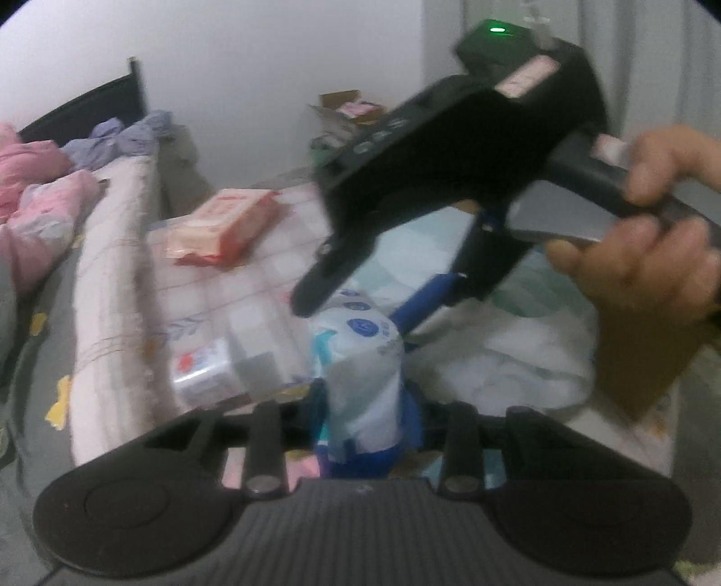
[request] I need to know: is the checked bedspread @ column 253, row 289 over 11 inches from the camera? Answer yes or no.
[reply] Yes.
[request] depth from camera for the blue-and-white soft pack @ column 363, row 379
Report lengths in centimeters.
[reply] About 12.5 centimeters.
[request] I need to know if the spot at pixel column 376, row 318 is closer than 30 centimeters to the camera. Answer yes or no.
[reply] Yes.
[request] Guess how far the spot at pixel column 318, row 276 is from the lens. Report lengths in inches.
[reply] About 5.7 inches.
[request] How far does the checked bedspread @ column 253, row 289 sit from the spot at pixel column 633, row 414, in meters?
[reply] About 0.442 meters.
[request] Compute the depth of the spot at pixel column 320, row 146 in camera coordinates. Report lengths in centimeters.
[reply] About 169.3 centimeters.
